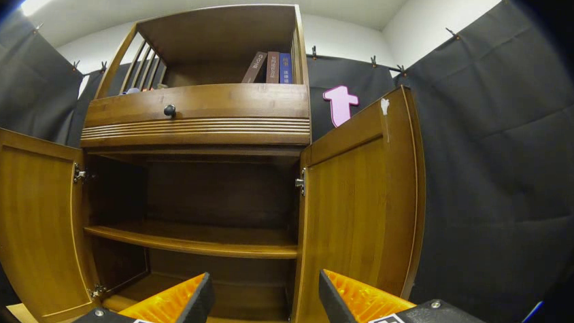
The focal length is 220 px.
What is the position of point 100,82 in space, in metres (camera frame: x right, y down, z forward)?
(-0.552, -0.290, 0.432)

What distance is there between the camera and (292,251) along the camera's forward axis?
39.3 cm

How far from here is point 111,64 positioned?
0.458 m

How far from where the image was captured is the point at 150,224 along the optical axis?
0.541 metres

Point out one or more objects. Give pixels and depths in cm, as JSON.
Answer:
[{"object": "dark knob", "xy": [169, 110], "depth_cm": 39.1}, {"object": "brown wooden shoe cabinet", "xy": [197, 120], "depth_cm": 41.3}]

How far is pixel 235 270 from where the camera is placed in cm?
68.4

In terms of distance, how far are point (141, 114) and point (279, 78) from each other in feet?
1.527

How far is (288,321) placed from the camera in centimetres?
40.2

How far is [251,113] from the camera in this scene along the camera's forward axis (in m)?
0.427

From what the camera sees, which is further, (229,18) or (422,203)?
(229,18)

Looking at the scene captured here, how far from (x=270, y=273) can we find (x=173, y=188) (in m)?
0.504

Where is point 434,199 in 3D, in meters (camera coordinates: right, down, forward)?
(0.696, 0.185, 0.823)

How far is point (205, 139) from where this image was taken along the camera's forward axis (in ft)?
1.325

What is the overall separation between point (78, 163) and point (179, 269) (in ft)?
1.892

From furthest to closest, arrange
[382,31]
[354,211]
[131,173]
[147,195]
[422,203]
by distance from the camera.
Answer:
[382,31], [147,195], [131,173], [354,211], [422,203]

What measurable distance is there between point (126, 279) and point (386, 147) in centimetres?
82.1

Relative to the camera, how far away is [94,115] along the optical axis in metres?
0.388

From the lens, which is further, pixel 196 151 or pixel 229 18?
pixel 229 18
